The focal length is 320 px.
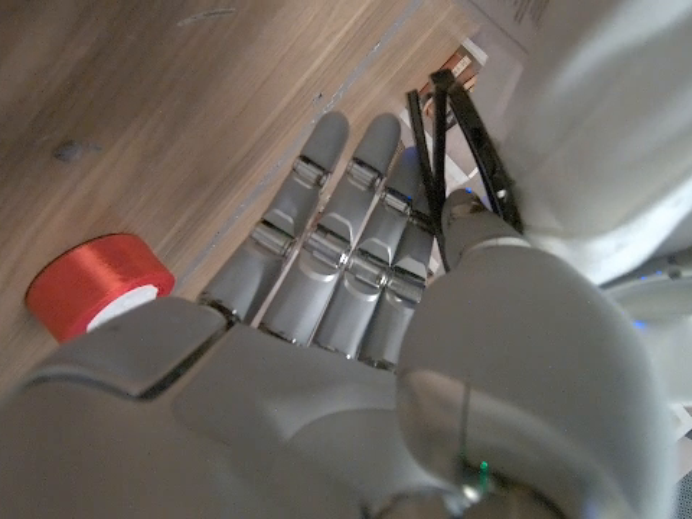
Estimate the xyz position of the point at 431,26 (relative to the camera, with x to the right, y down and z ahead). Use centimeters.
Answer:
(11.9, -29.7, 45.2)

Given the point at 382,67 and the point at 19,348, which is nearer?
the point at 19,348

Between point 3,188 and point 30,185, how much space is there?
11 millimetres

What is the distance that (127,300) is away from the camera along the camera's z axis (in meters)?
0.26

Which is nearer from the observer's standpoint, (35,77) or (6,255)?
(35,77)

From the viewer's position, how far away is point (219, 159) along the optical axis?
0.29 meters

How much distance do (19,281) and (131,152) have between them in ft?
0.36

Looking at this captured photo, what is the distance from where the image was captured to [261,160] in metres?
0.35

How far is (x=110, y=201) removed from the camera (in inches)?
9.06

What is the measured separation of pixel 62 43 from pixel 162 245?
7.67 inches

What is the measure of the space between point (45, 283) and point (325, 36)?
0.28m

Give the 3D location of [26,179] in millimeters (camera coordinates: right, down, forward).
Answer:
(-170, -39, 176)

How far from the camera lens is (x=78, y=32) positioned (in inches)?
5.87

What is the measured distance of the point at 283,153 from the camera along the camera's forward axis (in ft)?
1.24

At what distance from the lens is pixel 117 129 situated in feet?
0.64

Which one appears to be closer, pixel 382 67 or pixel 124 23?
pixel 124 23

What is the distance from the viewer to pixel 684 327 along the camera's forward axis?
10.4 centimetres

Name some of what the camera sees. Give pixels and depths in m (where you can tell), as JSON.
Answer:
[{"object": "cloth", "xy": [649, 130]}, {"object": "reel", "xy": [100, 283], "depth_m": 0.234}, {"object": "black-framed glasses", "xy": [476, 142]}]
